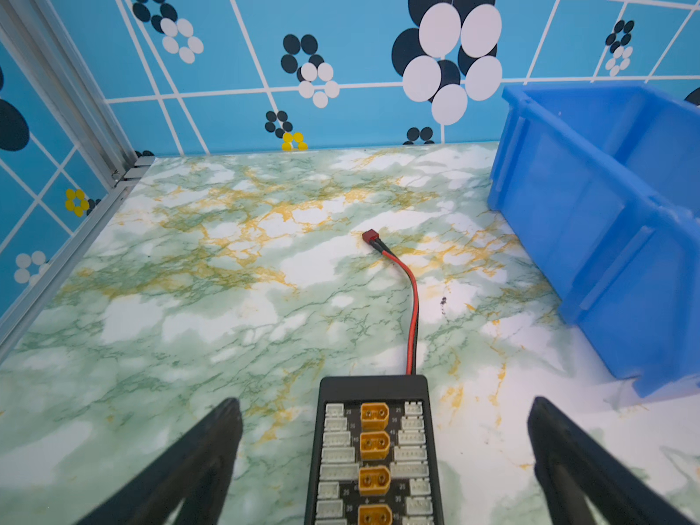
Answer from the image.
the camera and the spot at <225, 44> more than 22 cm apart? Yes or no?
Yes

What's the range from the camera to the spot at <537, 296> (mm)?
About 244 mm

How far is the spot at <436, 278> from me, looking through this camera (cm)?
About 26 cm

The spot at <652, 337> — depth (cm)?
About 16 cm

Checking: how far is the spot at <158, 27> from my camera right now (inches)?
About 14 in

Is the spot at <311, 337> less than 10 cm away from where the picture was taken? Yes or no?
No

